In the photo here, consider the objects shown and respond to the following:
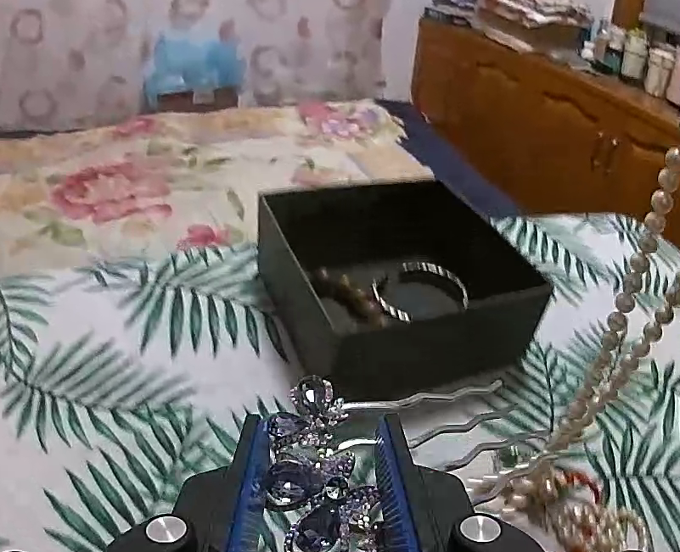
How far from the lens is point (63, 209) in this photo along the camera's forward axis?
937mm

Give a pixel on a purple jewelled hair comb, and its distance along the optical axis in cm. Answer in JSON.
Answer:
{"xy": [321, 499], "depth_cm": 11.0}

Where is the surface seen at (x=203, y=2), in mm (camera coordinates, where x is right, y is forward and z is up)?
(-522, 1791, 1076)

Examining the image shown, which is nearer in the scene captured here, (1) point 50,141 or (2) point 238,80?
(1) point 50,141

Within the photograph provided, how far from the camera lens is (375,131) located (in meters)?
1.40

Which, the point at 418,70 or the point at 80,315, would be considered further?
the point at 418,70

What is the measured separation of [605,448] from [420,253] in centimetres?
18.4

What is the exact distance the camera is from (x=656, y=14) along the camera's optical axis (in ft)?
4.95

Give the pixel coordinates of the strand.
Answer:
[640, 262]

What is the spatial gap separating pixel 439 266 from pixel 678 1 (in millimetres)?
1845

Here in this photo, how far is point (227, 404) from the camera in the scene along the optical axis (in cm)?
25.1

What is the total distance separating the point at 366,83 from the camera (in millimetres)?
2172

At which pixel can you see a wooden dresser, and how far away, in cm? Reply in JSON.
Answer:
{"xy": [620, 147], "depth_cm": 131.3}

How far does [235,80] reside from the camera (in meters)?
1.89

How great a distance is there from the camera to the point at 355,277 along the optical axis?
34.2 centimetres

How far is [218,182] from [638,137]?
1121 millimetres

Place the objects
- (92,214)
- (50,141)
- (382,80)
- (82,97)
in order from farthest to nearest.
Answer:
(382,80)
(82,97)
(50,141)
(92,214)

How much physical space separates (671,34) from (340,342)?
78.77 inches

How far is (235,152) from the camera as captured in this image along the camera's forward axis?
3.965 feet

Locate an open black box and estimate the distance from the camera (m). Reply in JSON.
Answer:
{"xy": [400, 283], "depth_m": 0.340}

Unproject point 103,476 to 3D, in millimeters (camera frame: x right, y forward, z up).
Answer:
(-107, 207, -90)
